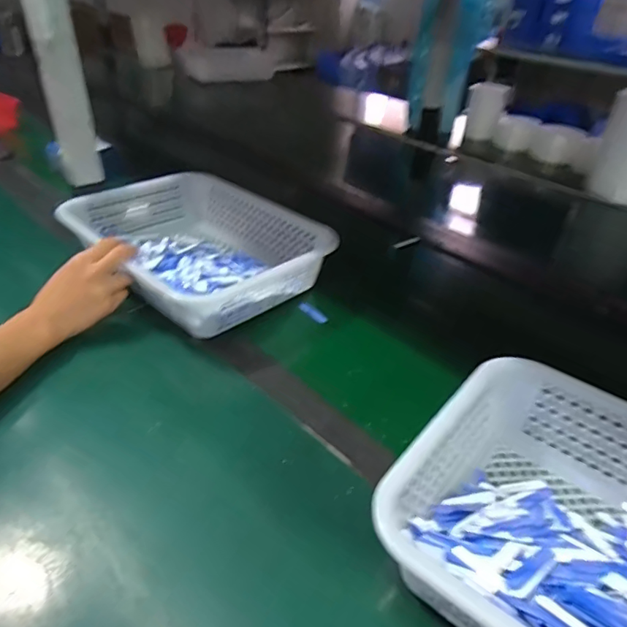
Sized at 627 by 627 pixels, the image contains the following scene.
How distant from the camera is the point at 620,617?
32.4 centimetres

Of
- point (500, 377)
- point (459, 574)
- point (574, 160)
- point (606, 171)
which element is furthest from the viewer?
point (574, 160)

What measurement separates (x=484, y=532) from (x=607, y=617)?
9.2 centimetres

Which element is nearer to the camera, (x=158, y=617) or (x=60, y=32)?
(x=158, y=617)

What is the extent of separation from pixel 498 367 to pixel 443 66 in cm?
103.4

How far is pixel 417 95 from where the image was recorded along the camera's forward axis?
130.4 centimetres

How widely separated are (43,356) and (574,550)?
0.554 meters

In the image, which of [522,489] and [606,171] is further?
[606,171]

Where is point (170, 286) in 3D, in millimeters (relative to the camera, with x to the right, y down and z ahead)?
(-177, -33, 602)

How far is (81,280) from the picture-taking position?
1.863 ft

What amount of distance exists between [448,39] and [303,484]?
1.179 metres

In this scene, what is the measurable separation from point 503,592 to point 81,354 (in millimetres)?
486

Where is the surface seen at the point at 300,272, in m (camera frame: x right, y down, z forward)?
(-0.017, -0.055, 0.655)

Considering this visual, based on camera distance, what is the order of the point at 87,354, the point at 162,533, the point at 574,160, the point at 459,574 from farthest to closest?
1. the point at 574,160
2. the point at 87,354
3. the point at 162,533
4. the point at 459,574

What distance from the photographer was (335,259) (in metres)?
1.427

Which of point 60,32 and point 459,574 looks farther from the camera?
point 60,32

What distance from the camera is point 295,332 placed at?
0.646 meters

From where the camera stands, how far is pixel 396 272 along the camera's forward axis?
1.421 metres

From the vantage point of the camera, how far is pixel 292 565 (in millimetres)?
389

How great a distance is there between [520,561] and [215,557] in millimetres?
236

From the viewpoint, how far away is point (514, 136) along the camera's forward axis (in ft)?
4.178

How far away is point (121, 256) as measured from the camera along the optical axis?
591mm

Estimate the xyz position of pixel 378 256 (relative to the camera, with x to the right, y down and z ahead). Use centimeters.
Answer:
(19.0, -16.5, 141.6)
